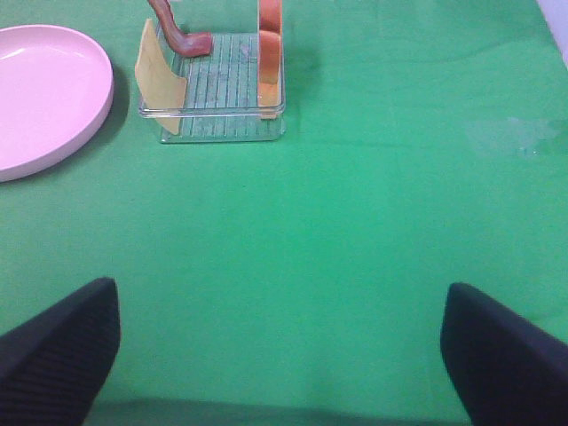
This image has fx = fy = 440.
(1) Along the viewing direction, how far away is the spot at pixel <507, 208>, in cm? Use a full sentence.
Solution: Along the camera's viewing axis, the spot at pixel <507, 208> is 38.2 centimeters out.
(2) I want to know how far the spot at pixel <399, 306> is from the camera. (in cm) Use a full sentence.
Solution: In camera coordinates, the spot at pixel <399, 306> has a depth of 33.4 centimeters.
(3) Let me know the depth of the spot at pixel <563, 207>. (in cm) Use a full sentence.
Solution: The spot at pixel <563, 207> has a depth from the camera of 38.2 centimeters.
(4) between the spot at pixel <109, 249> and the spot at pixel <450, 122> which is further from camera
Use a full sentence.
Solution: Of the spot at pixel <109, 249> and the spot at pixel <450, 122>, the more distant from the viewpoint is the spot at pixel <450, 122>.
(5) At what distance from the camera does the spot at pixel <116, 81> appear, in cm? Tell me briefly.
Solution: The depth of the spot at pixel <116, 81> is 47.5 centimeters.
